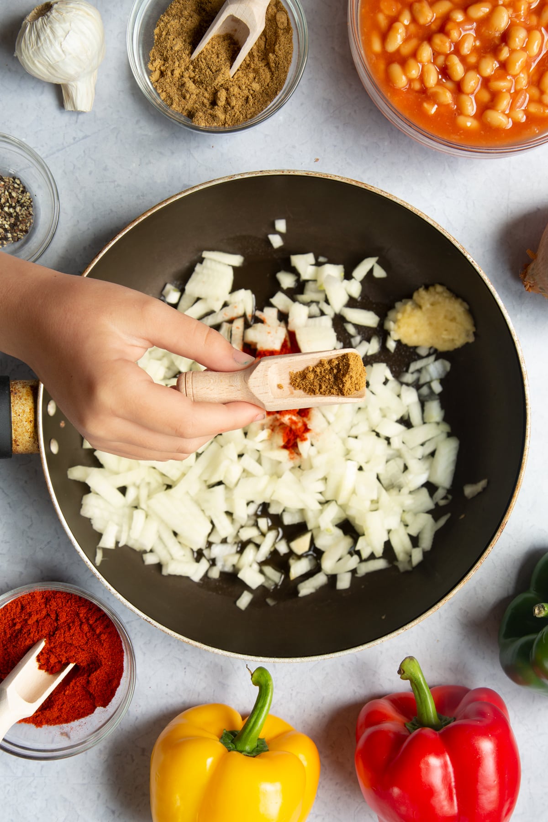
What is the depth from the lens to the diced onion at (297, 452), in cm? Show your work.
Edges: (69, 469), (455, 467)
True span across the view ~ 21.4 cm
Span in the image = sqrt((455 - 69)**2 + (469 - 467)**2) = 386 px
Focal length ~ 1430 px
Depth = focal length * true span / span in the image = 1430 * 21.4 / 386 = 79.3 cm
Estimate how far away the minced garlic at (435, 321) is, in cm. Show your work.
Edges: (384, 326), (474, 326)
True span across the view ~ 5.0 cm
Span in the image = 474 - 384 = 90 px
Depth = focal length * true span / span in the image = 1430 * 5.0 / 90 = 79.4 cm
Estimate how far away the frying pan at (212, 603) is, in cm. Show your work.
Edges: (36, 415), (530, 415)
True span across the view ~ 27.1 cm
Span in the image = 530 - 36 = 494 px
Depth = focal length * true span / span in the image = 1430 * 27.1 / 494 = 78.4 cm
